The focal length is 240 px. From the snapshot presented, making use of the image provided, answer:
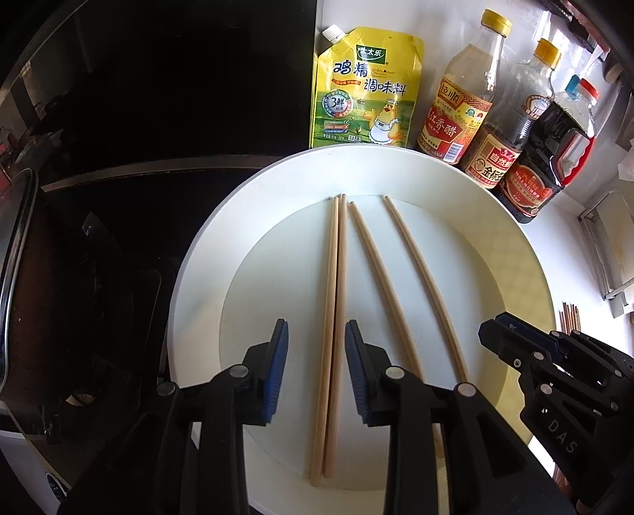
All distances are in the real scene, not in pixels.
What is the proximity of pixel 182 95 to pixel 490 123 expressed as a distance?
0.355m

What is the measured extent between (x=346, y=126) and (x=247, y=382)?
0.287m

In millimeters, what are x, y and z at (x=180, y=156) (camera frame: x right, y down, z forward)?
(-180, -145, 263)

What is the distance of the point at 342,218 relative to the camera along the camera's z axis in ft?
0.694

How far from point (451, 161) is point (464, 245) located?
116 millimetres

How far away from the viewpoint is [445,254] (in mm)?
209

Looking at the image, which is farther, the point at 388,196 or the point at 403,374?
the point at 388,196

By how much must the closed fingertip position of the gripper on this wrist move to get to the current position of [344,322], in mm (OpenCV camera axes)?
(21, 7, 46)

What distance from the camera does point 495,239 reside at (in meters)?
0.189

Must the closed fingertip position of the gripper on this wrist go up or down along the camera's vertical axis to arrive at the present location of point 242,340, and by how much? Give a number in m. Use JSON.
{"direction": "down", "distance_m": 0.020}

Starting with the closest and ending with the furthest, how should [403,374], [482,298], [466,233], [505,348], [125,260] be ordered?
[403,374]
[505,348]
[125,260]
[482,298]
[466,233]

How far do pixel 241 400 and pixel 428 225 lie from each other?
0.220 metres

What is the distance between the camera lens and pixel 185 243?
0.729 feet

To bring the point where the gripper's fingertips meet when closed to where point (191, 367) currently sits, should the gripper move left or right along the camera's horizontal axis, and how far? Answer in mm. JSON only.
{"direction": "left", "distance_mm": 72}

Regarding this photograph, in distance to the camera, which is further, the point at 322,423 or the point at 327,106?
the point at 327,106

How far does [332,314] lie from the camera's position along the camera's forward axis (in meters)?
0.176

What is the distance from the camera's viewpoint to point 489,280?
0.657ft

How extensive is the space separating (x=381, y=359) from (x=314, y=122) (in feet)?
0.918

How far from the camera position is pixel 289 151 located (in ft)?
0.860

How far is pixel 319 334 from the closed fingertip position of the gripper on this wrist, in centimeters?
4.4

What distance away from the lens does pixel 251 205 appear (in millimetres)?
169

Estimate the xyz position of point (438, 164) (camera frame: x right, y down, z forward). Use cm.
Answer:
(10.9, -9.1, 18.5)

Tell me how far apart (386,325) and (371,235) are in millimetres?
80

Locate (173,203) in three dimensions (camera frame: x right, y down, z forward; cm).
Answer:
(-16.9, -7.4, 24.5)

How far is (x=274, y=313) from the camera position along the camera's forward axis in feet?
0.581

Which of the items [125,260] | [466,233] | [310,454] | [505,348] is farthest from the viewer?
[466,233]

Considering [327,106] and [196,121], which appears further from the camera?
[327,106]
